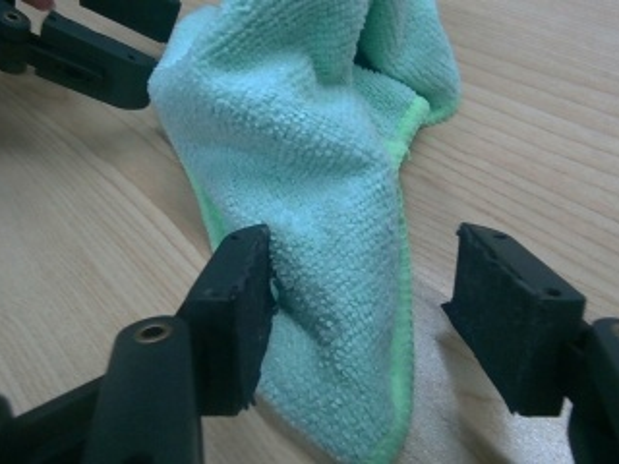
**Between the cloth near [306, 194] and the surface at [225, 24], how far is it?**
Somewhere around 43 millimeters.

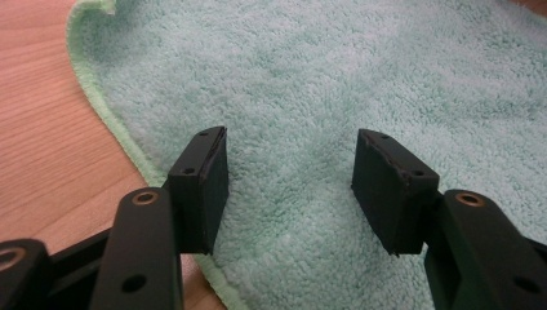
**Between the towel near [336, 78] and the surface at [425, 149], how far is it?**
Somewhere around 49 millimeters.

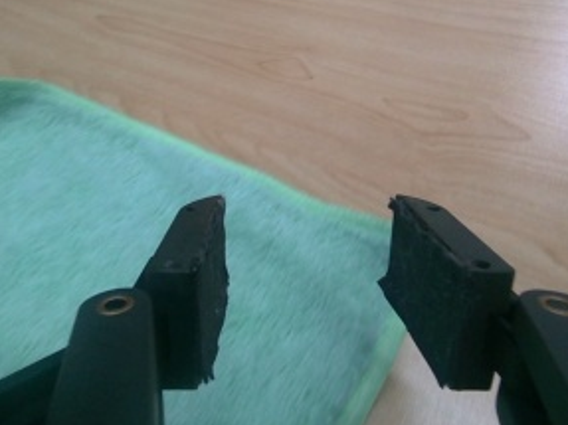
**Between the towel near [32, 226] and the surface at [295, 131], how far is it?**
Somewhere around 120 millimeters.

